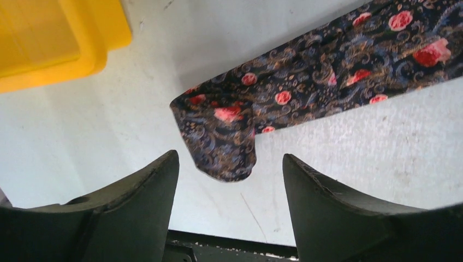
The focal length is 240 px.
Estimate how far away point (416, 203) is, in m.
0.205
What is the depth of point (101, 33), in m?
0.153
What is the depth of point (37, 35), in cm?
22.7
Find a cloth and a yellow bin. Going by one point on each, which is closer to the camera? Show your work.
Cloth: at (381, 53), depth ≈ 15.3 cm
Yellow bin: at (60, 34), depth ≈ 22.0 cm
Comparison: 15.3 < 22.0
Closer: cloth
